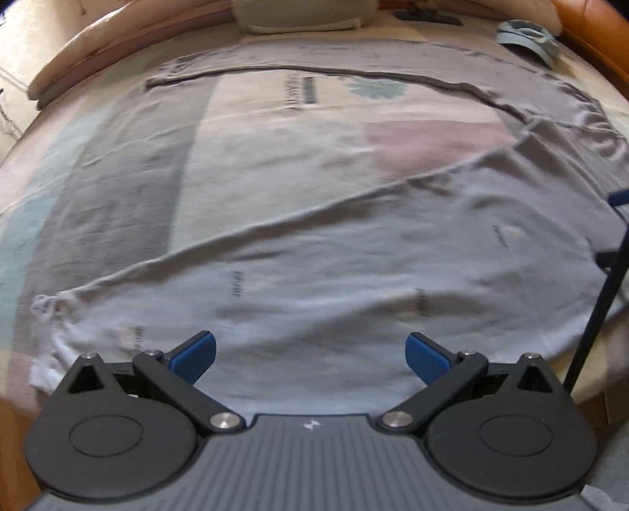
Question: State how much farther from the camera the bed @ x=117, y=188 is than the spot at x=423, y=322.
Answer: roughly 9.6 centimetres

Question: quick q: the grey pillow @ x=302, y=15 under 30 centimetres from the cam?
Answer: no

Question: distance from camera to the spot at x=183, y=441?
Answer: roughly 4.9 centimetres

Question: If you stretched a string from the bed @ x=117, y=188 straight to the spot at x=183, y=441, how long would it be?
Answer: roughly 30.2 centimetres

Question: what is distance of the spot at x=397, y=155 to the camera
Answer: roughly 23.6 centimetres

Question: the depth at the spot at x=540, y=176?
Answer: roughly 20.5 centimetres

